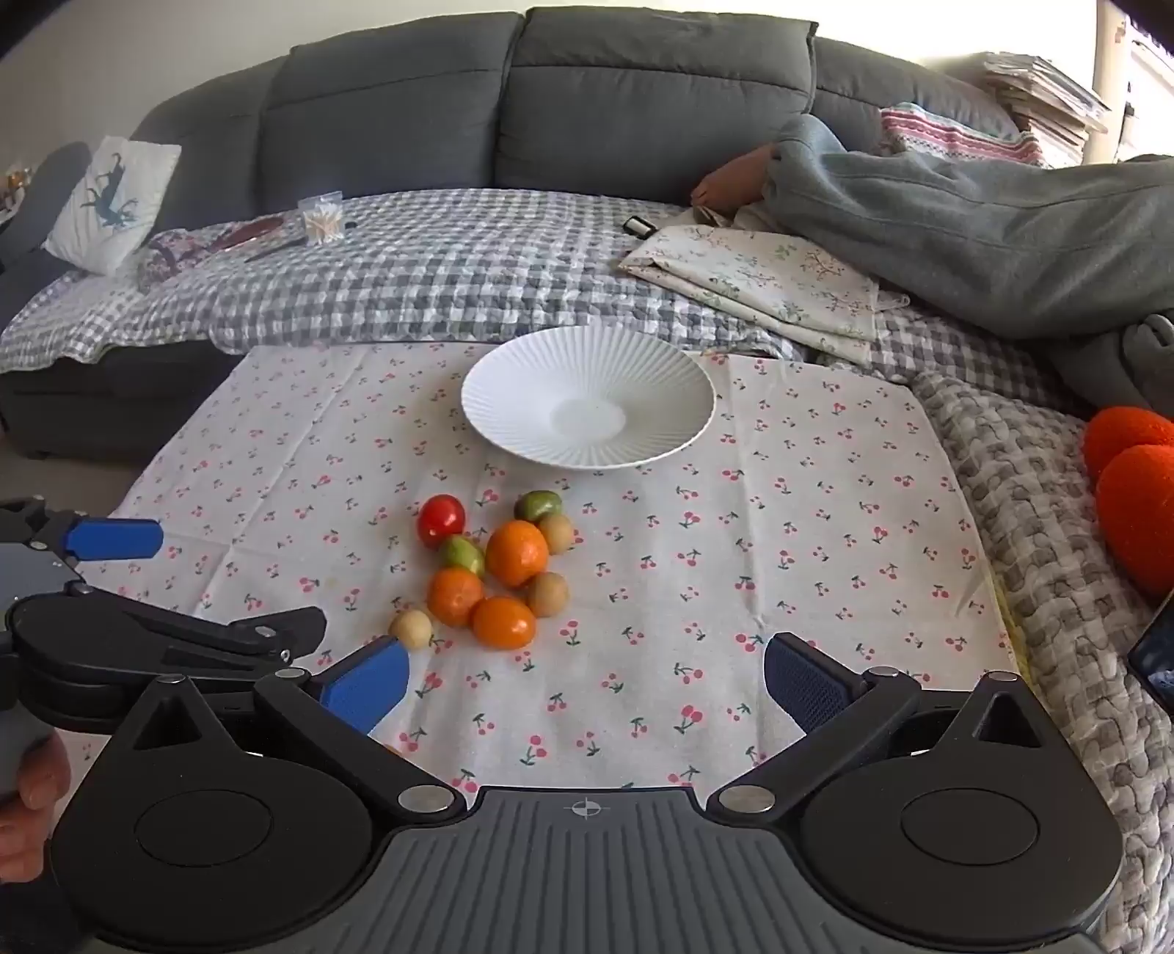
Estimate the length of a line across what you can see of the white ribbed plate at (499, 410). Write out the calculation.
True size ≈ 21.6 cm
Opposite edges: (461, 397), (714, 397)
Size in the image = 714 - 461 = 253 px
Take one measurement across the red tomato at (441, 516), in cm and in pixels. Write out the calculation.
True size ≈ 3.6 cm
Opposite edges: (418, 532), (461, 505)
Size in the image = sqrt((461 - 418)^2 + (532 - 505)^2) = 51 px
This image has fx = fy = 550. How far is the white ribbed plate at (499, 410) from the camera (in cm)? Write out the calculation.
Distance from the camera = focal length * true size / size in the image = 550 * 21.6 / 253 = 47.0 cm
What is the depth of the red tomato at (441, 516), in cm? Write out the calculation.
Distance from the camera = focal length * true size / size in the image = 550 * 3.6 / 51 = 38.8 cm
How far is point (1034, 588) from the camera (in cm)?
30.9
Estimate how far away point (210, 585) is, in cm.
35.1
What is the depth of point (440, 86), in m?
0.837
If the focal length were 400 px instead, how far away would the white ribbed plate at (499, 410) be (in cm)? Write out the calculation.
Distance from the camera = focal length * true size / size in the image = 400 * 21.6 / 253 = 34.2 cm
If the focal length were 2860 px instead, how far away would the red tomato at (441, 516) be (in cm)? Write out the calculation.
Distance from the camera = focal length * true size / size in the image = 2860 * 3.6 / 51 = 201.9 cm
